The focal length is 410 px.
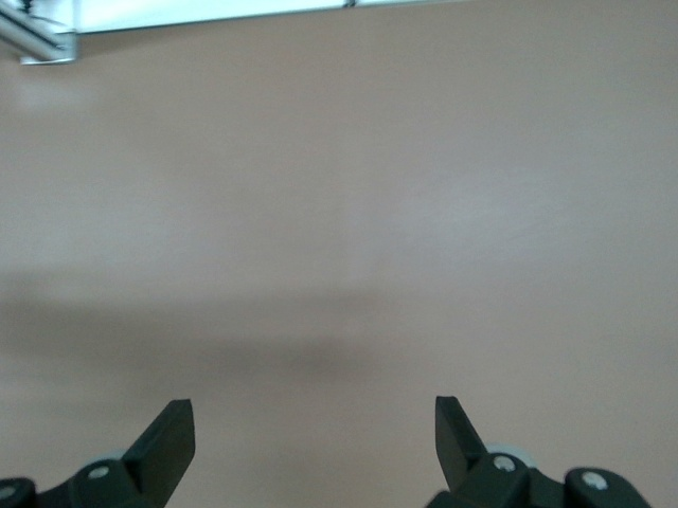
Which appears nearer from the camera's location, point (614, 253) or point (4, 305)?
point (614, 253)

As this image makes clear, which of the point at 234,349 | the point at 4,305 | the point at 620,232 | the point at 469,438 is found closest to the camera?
the point at 469,438

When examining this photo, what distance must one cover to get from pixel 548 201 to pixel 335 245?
27.7cm

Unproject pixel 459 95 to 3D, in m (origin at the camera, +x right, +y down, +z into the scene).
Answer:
(0.152, -0.208, 0.529)

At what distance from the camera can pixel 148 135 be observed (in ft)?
1.98

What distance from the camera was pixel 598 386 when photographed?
50.4 cm

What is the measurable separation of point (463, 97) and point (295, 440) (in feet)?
1.69

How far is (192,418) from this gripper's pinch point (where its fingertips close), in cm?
4.7

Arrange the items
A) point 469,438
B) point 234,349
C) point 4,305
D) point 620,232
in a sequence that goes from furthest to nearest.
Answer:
1. point 4,305
2. point 234,349
3. point 620,232
4. point 469,438

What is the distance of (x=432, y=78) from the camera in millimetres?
535

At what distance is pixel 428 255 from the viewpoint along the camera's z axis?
53.8 centimetres

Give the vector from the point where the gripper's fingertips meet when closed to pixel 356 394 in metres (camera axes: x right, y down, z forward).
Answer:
(0.031, 0.128, 0.391)

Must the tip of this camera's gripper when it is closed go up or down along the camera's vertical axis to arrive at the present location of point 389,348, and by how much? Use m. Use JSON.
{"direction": "down", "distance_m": 0.065}

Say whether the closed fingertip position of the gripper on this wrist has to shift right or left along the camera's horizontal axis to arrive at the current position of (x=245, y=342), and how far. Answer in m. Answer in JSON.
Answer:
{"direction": "left", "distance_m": 0.126}

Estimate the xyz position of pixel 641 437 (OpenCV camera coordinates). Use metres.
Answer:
(0.366, 0.223, 0.496)

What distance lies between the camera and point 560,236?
0.51 metres

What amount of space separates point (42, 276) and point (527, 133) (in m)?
0.74

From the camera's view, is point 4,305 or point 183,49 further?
point 4,305

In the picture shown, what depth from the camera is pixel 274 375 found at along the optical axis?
574 millimetres

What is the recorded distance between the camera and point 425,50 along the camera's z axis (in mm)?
536

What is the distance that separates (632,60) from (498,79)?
0.16 meters

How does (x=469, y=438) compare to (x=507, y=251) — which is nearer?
(x=469, y=438)

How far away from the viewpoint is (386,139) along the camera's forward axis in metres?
0.55

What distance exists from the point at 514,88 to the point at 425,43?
0.13m

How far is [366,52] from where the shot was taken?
0.55 meters

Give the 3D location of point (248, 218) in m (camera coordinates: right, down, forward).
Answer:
(-0.132, -0.052, 0.579)

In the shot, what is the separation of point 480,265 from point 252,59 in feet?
1.39
